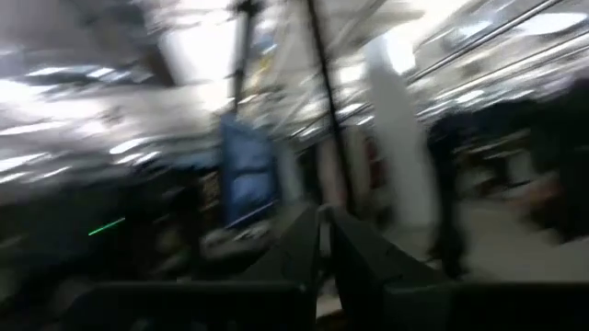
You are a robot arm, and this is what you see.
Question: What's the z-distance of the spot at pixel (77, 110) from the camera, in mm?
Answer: 3403mm

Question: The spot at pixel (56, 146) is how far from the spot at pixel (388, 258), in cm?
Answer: 455.2cm

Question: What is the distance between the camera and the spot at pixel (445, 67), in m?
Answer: 3.424m

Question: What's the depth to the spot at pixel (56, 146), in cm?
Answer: 355.0cm

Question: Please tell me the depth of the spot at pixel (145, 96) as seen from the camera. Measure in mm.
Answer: 3427mm

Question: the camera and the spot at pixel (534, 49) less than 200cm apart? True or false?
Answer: False

